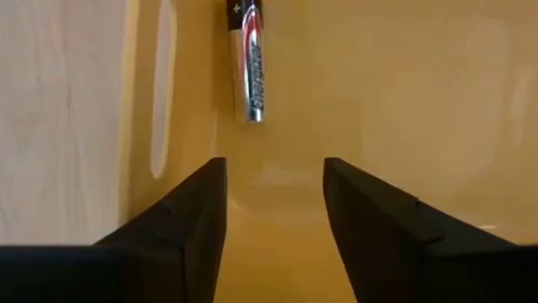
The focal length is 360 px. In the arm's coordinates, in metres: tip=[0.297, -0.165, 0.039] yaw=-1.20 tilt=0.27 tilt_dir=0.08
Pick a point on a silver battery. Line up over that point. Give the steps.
Silver battery: at (243, 6)
Where the gripper would land: (258, 148)
Error right in the picture ≈ -0.007 m
Error up in the picture ≈ 0.060 m
Picture right, in the arm's axes = (cos(yaw), sin(yaw)) = (cos(-1.20), sin(-1.20)) = (0.362, -0.932)
Picture up, in the arm's axes = (-sin(yaw), cos(yaw)) = (0.932, 0.362)
Move = error right · picture right + error up · picture up = -0.007 · (0.362, -0.932) + 0.060 · (0.932, 0.362) = (0.053, 0.028) m
Target = tip + move = (0.297, -0.165) + (0.053, 0.028) = (0.350, -0.137) m
Distance to move = √(0.053² + 0.028²) = 0.060 m
Lined up to begin with (within 0.02 m)? 0.060 ≥ 0.02, so no
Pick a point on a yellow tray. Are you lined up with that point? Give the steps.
Yellow tray: at (428, 6)
Where the gripper would land: (258, 148)
Error right in the picture ≈ 0.074 m
Error up in the picture ≈ 0.061 m
Picture right, in the arm's axes = (cos(yaw), sin(yaw)) = (cos(-1.20), sin(-1.20)) = (0.362, -0.932)
Picture up, in the arm's axes = (-sin(yaw), cos(yaw)) = (0.932, 0.362)
Move = error right · picture right + error up · picture up = 0.074 · (0.362, -0.932) + 0.061 · (0.932, 0.362) = (0.084, -0.047) m
Target = tip + move = (0.297, -0.165) + (0.084, -0.047) = (0.381, -0.212) m
Distance to move = √(0.084² + (-0.047)²) = 0.096 m
Lined up (within 0.02 m)? 0.096 ≥ 0.02, so no
